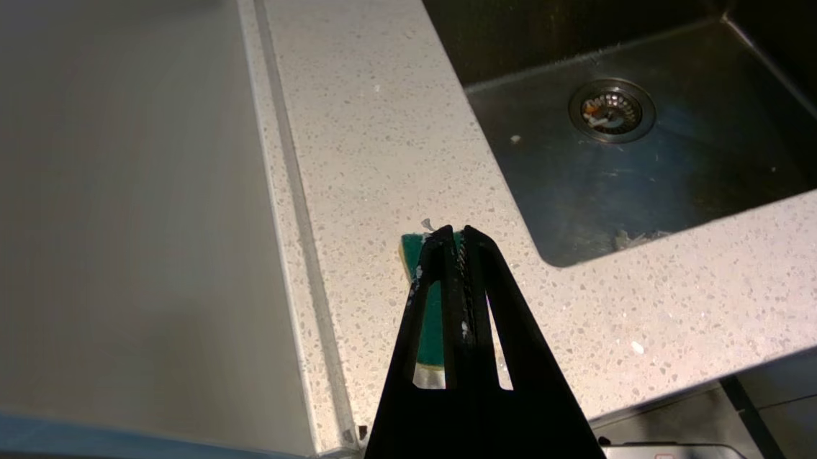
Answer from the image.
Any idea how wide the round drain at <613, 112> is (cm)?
About 11.9 centimetres across.

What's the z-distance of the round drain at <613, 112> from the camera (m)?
0.655 metres, roughly.

